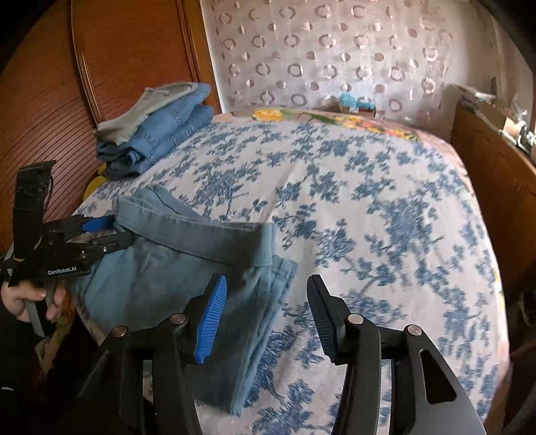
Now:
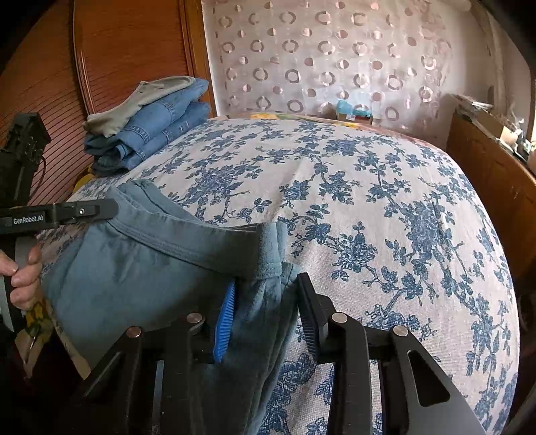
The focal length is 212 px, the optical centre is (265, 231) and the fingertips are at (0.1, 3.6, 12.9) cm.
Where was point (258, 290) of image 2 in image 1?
[252, 275]
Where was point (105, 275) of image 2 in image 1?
[127, 268]
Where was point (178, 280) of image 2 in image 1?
[189, 270]
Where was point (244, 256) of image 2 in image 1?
[242, 250]
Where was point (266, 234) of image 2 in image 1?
[261, 231]
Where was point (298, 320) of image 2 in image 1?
[285, 300]
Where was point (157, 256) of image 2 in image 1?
[170, 252]
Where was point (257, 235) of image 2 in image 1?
[254, 233]
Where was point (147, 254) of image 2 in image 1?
[162, 251]
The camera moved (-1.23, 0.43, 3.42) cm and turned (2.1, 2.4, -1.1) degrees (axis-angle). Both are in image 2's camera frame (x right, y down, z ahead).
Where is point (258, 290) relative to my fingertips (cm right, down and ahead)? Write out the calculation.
In image 1: (252, 275)
Lens distortion: small
Without the rotation = (252, 275) rotated by (-2.1, -2.4, 1.1) degrees = (242, 283)
Disparity in x = 242 - 258 = -16 px
Pixels from centre = 242 - 265 = -23 px
Depth = (focal length · move right - pixels from centre · move ahead) / disparity = (212 · (-1.23) - (-23) · 3.42) / (-16) = (-260.76 - (-78.66)) / (-16) = -182.1 / (-16) = 11.4 cm
Right of the camera = (x - centre x) · depth / focal length = (258 - 265) · 11.4 / 212 = -0.4 cm
Down from the camera = (y - centre y) · depth / focal length = (290 - 231) · 11.4 / 212 = 3.2 cm
Offset = (right, down, depth) - fingertips = (-0.4, 3.2, 11.4) - (0.1, 3.6, 12.9) = (-0.5, -0.4, -1.5) cm
Between the fingers? yes
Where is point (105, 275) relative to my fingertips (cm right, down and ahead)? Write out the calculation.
In image 1: (127, 268)
Lens distortion: too large to triangulate
Depth ≈ 13.5 cm
Right of the camera ≈ -13.1 cm
Down from the camera ≈ 3.6 cm
Offset = (right, down, depth) - fingertips = (-13.1, 3.6, 13.5) - (0.1, 3.6, 12.9) = (-13.2, 0.0, 0.6) cm
Between the fingers? no
